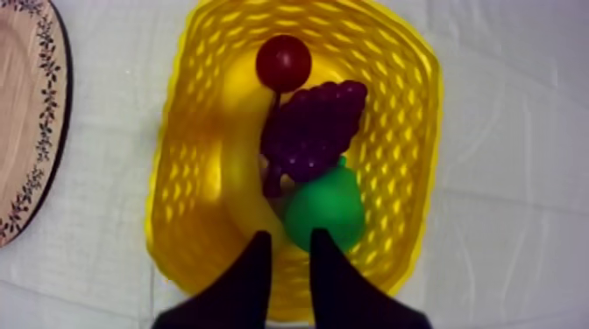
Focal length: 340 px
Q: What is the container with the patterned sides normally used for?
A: holding or carrying items
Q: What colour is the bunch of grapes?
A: purple
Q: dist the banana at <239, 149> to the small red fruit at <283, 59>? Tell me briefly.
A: My estimate is 8.0 centimetres.
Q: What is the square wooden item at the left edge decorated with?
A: It has a curved edge, not a square one; it has a dark leafy pattern.
